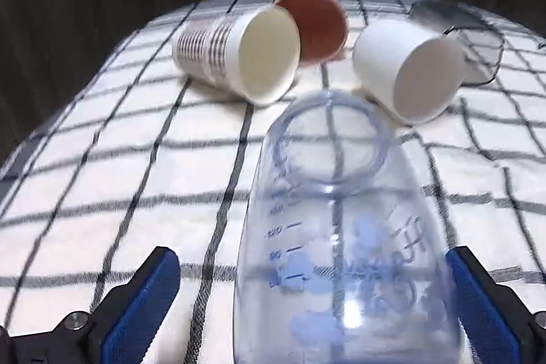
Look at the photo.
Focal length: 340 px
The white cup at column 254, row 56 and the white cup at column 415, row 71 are 112 millimetres apart.
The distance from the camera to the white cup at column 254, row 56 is 235 millimetres.
